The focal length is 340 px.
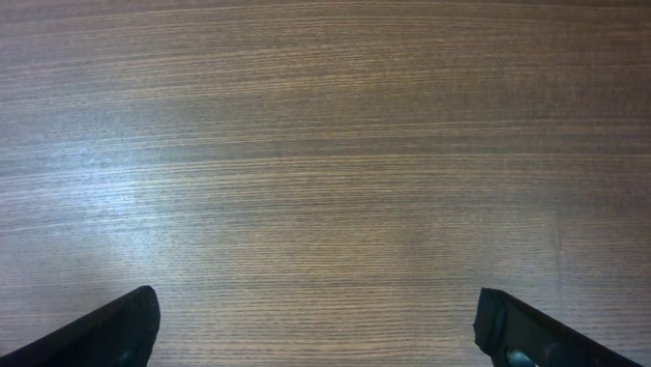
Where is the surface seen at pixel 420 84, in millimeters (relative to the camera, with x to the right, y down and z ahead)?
(77, -80, 271)

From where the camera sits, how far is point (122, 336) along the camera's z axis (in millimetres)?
77

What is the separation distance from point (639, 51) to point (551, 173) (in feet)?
0.410

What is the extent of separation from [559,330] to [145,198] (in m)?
0.277

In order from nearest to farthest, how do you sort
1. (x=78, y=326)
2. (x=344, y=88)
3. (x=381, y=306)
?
1. (x=78, y=326)
2. (x=381, y=306)
3. (x=344, y=88)

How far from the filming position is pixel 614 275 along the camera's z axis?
24.8 centimetres

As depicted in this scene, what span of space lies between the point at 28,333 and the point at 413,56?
0.375m

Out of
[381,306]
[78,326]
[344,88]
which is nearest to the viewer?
[78,326]

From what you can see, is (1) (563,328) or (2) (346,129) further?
(2) (346,129)

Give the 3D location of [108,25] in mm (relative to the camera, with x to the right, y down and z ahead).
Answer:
(-190, -138, 288)

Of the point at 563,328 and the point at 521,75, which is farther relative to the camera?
the point at 521,75

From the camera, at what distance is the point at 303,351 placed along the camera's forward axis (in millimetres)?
248

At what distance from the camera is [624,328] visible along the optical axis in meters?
0.243

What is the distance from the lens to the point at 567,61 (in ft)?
0.884

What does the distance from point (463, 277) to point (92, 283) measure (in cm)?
28.6

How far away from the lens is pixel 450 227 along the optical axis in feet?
0.840

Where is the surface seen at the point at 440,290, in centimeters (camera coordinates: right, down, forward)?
(8.6, 8.0, 25.0)

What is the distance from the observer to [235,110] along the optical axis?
27.4cm

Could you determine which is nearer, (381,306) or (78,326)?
(78,326)

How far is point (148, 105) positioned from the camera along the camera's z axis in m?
0.277

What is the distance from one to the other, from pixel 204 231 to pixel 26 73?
21.2 centimetres

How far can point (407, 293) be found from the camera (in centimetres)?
25.1

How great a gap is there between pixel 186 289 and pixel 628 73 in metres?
0.387
